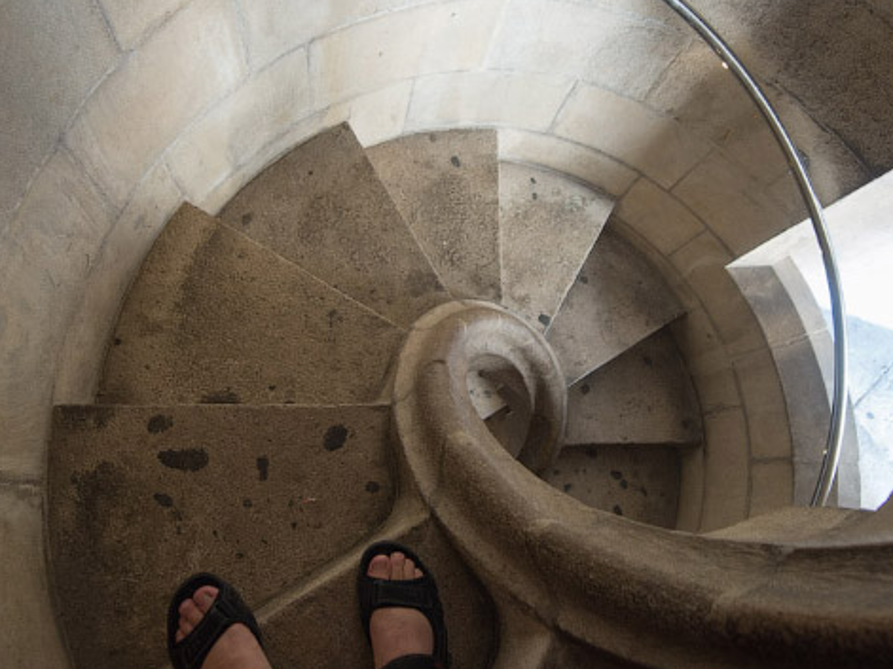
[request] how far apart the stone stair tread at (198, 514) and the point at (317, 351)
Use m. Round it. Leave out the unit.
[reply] 0.34
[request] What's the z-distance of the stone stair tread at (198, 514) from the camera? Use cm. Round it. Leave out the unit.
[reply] 119
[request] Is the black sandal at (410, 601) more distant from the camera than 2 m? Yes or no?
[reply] No.
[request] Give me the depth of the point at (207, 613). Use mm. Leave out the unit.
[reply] 1073
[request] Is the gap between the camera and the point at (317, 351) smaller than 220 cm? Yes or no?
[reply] Yes.
